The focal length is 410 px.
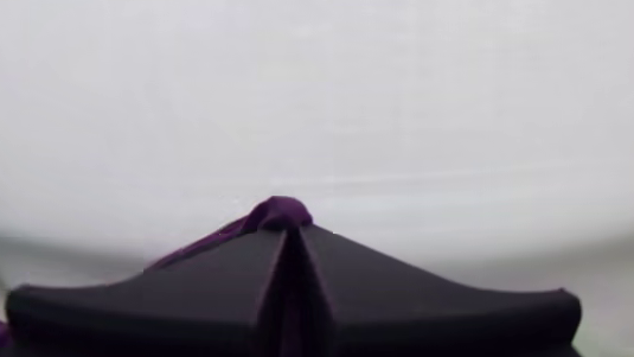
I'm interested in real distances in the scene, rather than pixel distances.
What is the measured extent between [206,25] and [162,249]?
11.29 inches

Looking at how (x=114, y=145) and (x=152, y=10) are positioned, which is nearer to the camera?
(x=152, y=10)

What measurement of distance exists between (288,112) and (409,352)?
325 mm

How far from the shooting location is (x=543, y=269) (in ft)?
1.518

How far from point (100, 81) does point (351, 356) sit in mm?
388

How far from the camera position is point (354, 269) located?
0.065 m

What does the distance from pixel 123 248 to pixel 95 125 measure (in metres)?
0.181

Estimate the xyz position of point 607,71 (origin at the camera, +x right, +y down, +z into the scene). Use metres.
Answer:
(0.283, -0.092, 0.311)

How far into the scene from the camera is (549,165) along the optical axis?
0.375 meters

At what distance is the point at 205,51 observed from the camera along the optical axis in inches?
12.74

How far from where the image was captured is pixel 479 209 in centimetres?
40.9

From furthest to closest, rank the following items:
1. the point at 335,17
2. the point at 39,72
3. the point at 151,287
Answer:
the point at 39,72, the point at 335,17, the point at 151,287

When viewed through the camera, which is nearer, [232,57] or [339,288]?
[339,288]

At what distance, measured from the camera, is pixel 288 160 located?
0.383 meters

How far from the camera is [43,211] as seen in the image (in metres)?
0.464

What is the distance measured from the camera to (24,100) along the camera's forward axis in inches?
14.30

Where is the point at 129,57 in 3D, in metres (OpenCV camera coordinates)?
(-0.170, -0.106, 0.329)

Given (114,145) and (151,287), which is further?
(114,145)

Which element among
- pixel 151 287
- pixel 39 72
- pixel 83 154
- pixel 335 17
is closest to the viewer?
pixel 151 287

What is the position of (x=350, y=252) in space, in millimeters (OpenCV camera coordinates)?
(6, 14, 77)

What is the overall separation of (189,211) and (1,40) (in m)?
0.287

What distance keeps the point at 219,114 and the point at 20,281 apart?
0.563 m

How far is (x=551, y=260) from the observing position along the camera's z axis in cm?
45.4
